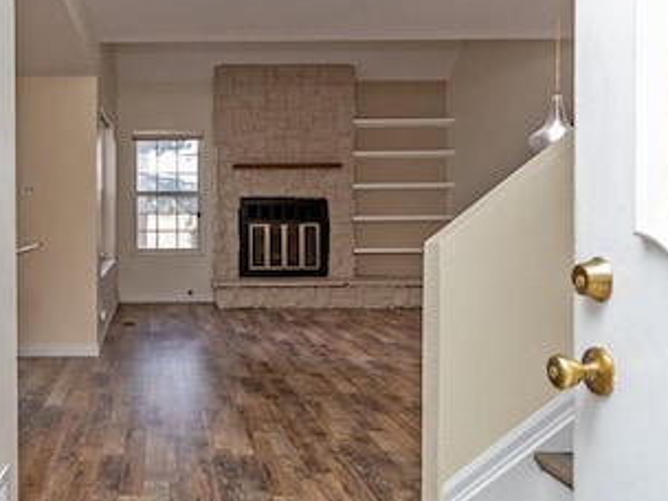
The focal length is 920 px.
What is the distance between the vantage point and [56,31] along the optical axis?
4.96 meters

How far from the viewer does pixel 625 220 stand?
1105 mm

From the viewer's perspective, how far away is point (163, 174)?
1075cm

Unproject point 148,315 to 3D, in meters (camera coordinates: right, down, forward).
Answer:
(-1.96, 0.68, 9.52)

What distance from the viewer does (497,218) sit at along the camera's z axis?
2.52 m

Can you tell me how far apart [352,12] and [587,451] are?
5.10 metres

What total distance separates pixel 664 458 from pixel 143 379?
4919mm

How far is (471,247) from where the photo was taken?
2506 mm

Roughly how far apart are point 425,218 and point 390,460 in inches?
294

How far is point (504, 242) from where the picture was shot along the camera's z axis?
2.54m

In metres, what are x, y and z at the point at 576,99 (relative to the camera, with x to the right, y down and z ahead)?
(0.33, -0.21, 1.30)

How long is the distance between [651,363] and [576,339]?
0.68 ft

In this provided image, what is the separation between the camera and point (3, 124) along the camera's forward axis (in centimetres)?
247

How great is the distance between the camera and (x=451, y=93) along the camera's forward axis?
1105 centimetres

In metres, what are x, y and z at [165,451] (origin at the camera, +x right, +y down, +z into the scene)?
(-0.72, 0.86, 3.87)

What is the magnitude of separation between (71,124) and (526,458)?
16.3ft

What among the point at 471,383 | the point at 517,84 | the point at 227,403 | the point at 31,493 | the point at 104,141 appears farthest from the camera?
the point at 517,84

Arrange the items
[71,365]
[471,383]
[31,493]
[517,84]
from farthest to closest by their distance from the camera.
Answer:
1. [517,84]
2. [71,365]
3. [31,493]
4. [471,383]

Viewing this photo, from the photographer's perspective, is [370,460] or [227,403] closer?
[370,460]

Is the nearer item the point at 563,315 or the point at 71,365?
the point at 563,315

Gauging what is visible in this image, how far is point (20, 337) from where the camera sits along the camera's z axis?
6429 mm

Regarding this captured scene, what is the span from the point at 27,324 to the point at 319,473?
3646mm

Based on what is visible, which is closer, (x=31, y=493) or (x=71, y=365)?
(x=31, y=493)
